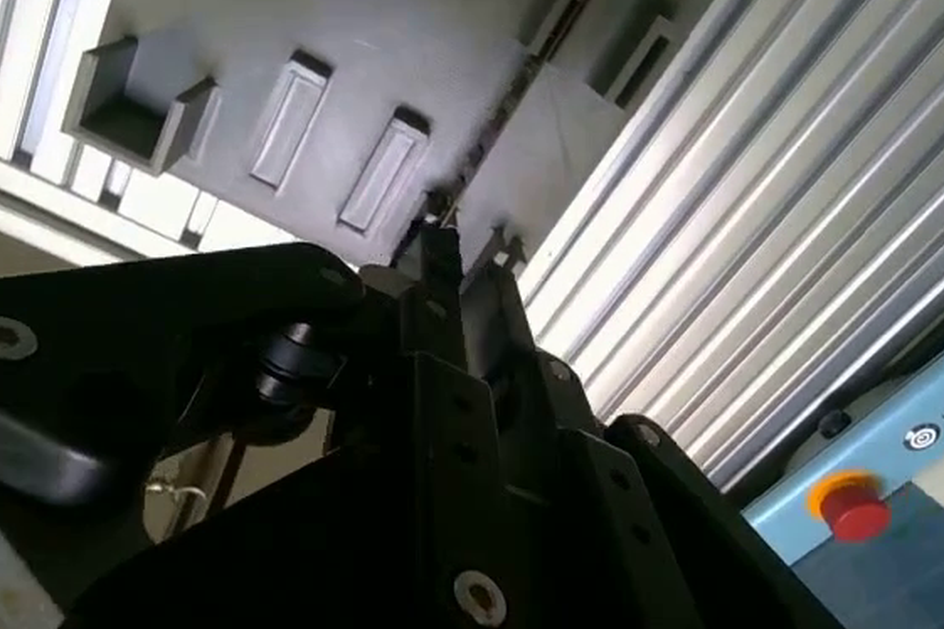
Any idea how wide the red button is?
Around 0.028 m
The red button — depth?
Around 0.331 m
